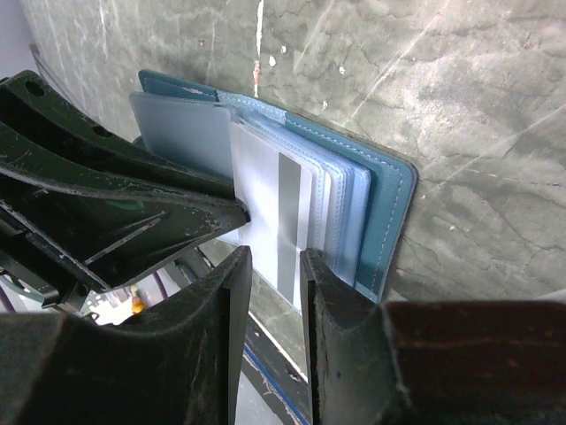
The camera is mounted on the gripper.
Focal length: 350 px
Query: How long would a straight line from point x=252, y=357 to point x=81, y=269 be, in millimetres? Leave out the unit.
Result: 187
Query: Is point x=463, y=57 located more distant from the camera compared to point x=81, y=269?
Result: No.
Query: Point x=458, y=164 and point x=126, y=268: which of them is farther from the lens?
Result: point x=126, y=268
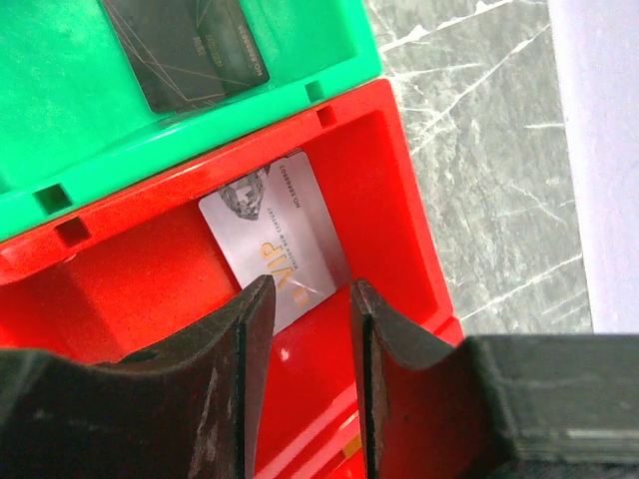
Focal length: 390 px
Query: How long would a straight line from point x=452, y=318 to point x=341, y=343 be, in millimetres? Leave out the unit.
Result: 57
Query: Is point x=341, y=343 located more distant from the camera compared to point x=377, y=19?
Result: No.
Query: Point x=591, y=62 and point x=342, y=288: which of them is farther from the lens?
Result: point x=591, y=62
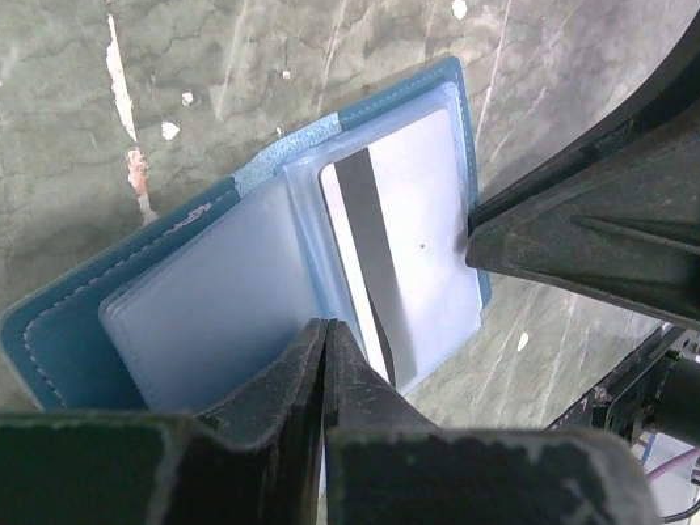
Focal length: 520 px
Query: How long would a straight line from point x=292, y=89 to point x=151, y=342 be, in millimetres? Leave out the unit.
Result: 75
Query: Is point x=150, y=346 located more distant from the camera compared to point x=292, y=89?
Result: No.
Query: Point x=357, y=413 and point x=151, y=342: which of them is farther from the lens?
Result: point x=151, y=342
